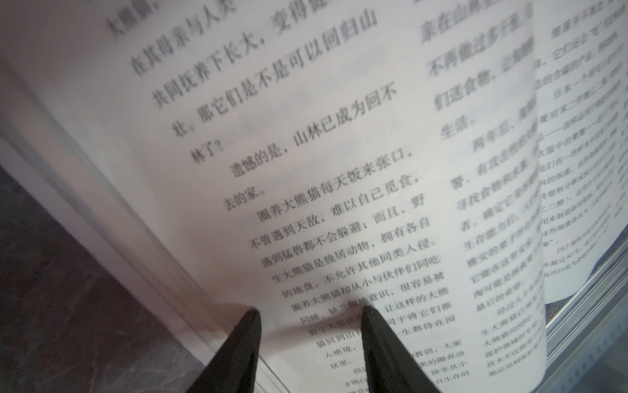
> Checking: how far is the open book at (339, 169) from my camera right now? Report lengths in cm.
6.9 cm
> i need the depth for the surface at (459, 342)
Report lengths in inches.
4.0 in
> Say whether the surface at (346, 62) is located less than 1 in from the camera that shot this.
nope
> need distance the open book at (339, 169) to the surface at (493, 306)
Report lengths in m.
0.094 m
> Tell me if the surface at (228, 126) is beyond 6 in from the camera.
nope
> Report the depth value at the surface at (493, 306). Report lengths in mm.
96 mm
